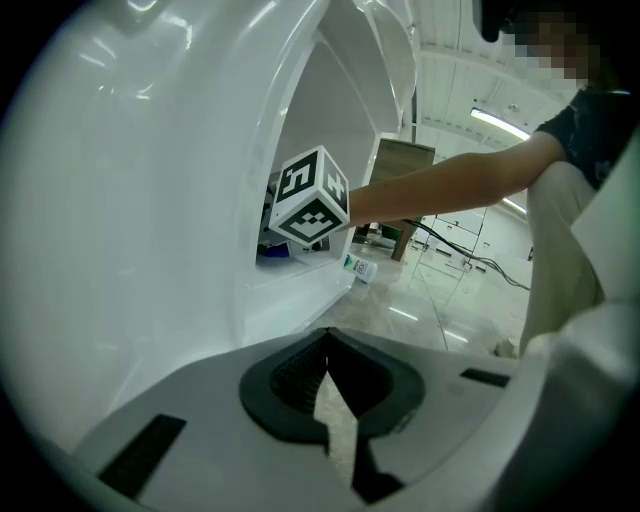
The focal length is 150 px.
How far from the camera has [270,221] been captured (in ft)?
0.496

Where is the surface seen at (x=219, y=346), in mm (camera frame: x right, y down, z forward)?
(-79, 70, 92)

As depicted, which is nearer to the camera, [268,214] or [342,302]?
[268,214]

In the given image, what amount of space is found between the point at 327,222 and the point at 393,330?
26.1 cm

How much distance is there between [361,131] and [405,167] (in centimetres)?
74.8

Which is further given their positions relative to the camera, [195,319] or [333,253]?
[333,253]

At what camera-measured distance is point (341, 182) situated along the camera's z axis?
169 mm

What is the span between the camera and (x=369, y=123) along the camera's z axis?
0.772 feet

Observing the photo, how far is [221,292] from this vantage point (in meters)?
0.086

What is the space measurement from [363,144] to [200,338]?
392 millimetres

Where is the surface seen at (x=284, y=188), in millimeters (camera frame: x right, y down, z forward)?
(-41, -73, 155)

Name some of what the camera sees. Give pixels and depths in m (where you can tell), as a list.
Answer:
- door panel (151, 201)
- bottle (359, 269): 0.463 m

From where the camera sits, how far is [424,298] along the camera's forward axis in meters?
0.462

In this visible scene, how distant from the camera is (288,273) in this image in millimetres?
212

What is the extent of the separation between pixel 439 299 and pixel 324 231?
58.3 centimetres

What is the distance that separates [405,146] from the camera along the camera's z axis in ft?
2.505

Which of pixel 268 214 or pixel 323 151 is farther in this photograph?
pixel 268 214

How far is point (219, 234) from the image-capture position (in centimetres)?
7.6
